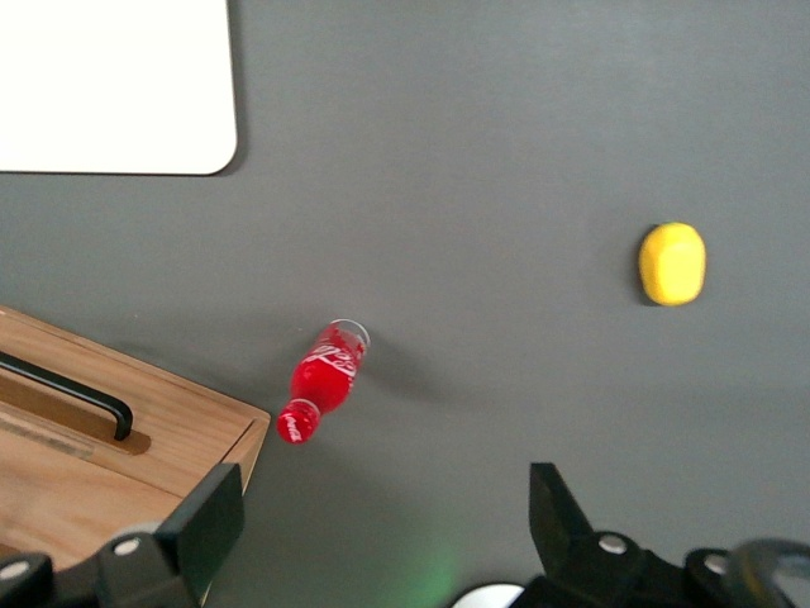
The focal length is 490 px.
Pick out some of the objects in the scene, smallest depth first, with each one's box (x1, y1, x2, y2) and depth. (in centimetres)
1. wooden drawer box: [0, 308, 270, 569]; 37.5 cm
2. red soda bottle: [276, 319, 370, 443]; 41.6 cm
3. yellow oval object: [639, 223, 706, 307]; 45.3 cm
4. white rectangular board: [0, 0, 237, 175]; 47.2 cm

